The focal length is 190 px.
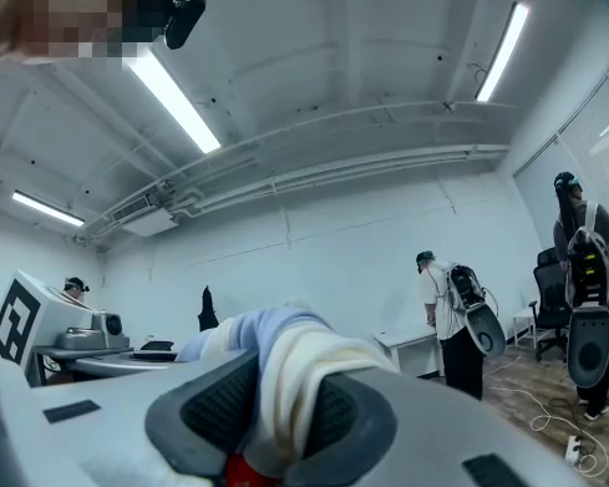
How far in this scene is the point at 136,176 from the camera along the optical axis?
2.044 m

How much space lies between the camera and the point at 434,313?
58.18 inches

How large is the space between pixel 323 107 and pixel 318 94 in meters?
0.220

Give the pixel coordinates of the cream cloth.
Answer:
(302,369)

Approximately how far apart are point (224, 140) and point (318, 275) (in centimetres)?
218.6

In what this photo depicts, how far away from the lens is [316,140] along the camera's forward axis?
243.9 cm

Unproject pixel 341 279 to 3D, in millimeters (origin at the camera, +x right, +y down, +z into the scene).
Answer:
(452, 430, 2236)

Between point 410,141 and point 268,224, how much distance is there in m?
2.478

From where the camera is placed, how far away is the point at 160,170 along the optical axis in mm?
2116

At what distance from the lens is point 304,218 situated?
8.321 ft

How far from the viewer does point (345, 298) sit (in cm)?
216.4

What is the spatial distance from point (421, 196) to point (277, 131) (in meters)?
2.108

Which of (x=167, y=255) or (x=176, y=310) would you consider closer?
(x=176, y=310)

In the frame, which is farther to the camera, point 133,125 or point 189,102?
point 133,125

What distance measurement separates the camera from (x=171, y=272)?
8.176 feet

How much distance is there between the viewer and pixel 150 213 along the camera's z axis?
210.9cm

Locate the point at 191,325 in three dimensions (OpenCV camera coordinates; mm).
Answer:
(-1566, 1157, 2200)

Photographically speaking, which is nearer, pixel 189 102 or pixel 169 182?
pixel 189 102
